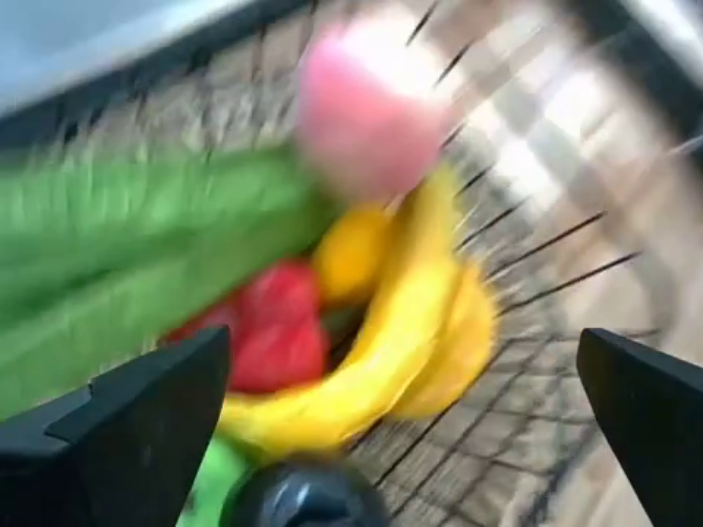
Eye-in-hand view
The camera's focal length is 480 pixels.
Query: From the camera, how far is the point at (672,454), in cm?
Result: 7.6 cm.
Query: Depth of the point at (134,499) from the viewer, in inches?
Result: 2.8 in.
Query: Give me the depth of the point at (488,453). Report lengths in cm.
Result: 30.0 cm.
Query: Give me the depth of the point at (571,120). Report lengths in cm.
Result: 41.6 cm.
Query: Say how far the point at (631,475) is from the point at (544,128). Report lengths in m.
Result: 0.370 m.
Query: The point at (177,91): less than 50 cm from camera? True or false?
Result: True.
